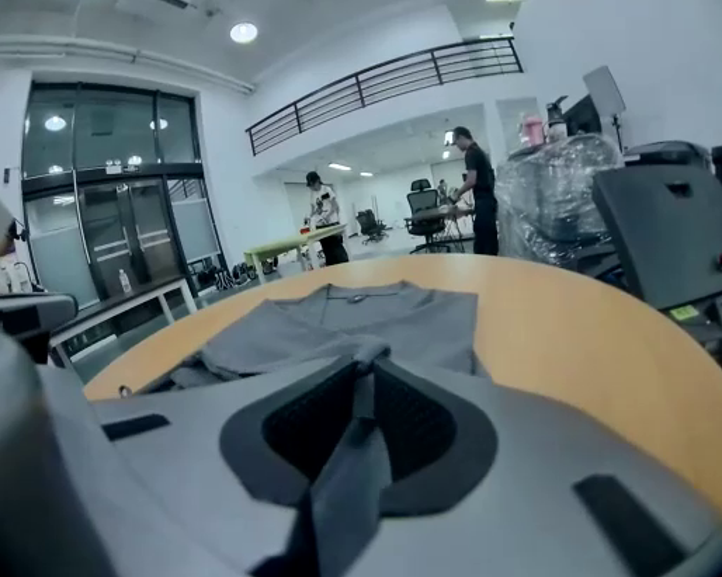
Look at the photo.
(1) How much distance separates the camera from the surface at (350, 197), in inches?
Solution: 293.0
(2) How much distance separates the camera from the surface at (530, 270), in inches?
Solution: 14.8
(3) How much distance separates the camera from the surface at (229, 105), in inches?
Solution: 135.6
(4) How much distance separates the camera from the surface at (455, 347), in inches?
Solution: 8.9
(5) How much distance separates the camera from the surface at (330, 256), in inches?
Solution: 122.8
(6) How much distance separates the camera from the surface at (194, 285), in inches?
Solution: 144.5
